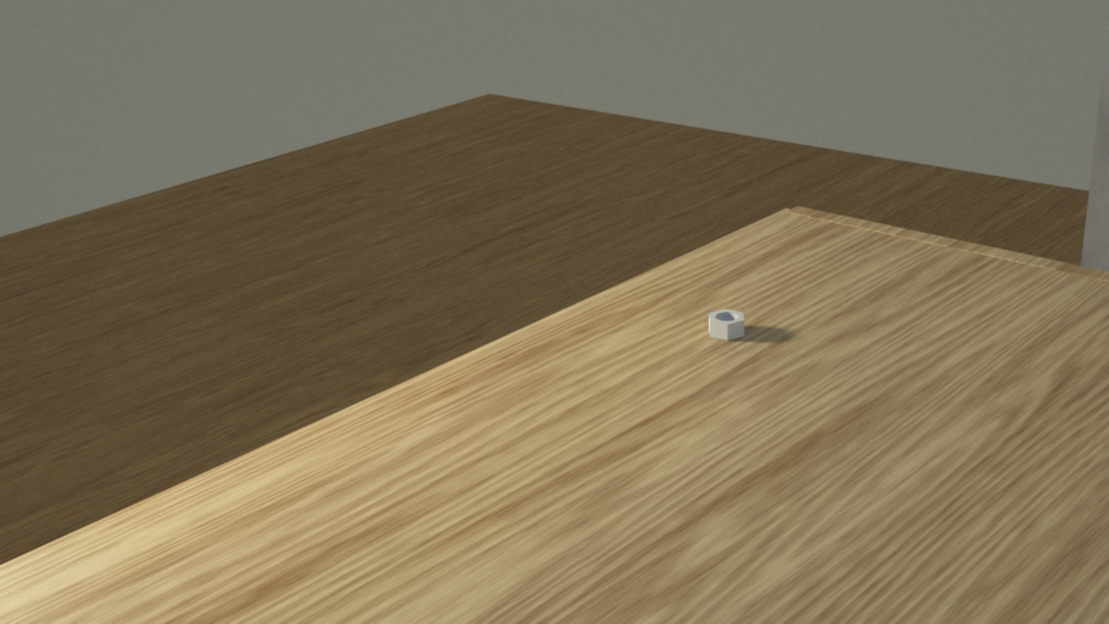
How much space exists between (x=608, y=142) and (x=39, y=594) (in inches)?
212.55

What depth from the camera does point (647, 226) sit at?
4601 millimetres

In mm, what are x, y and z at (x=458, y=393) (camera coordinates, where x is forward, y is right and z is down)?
(450, -34, 28)

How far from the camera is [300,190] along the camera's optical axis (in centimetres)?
523.3

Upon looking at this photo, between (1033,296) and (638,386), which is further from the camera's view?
(1033,296)

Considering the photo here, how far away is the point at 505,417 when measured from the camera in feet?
1.41

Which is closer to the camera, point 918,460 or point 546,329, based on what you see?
point 918,460

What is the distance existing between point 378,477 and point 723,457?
10.7 centimetres

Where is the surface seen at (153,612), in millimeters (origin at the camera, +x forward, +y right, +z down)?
(338, -106, 79)

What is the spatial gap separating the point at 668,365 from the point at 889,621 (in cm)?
16.0

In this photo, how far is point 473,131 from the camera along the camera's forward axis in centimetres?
597.2

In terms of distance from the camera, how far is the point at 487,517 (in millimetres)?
373

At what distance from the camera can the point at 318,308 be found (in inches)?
158.93

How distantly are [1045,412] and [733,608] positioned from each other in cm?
14.9

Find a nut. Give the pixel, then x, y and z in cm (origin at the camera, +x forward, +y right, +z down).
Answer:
(726, 325), at (47.6, 6.4, 0.5)

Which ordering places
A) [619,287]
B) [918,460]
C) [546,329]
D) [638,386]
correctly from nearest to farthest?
1. [918,460]
2. [638,386]
3. [546,329]
4. [619,287]

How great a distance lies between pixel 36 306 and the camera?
4.18 metres

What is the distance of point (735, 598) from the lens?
331 mm
